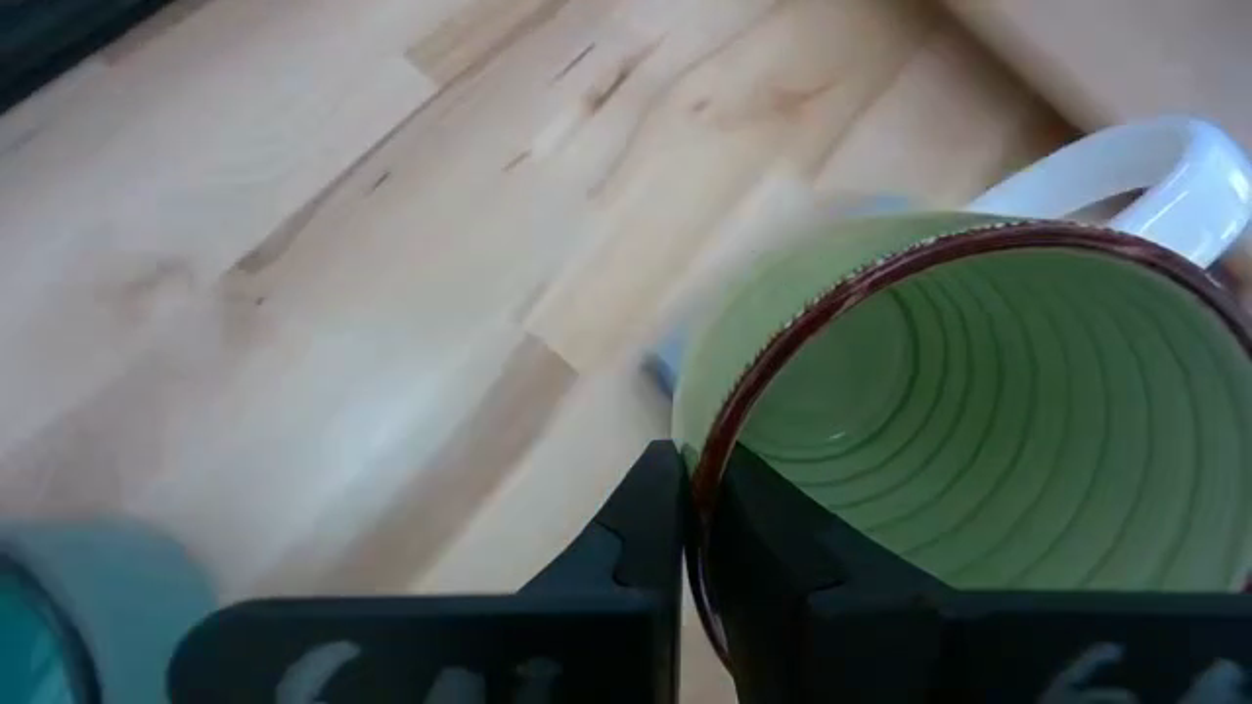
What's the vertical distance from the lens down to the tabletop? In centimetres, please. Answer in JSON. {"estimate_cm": 25.8}
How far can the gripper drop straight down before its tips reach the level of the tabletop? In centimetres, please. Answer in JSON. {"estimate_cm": 15.3}
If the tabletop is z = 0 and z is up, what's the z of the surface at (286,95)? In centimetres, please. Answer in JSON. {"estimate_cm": 0.0}
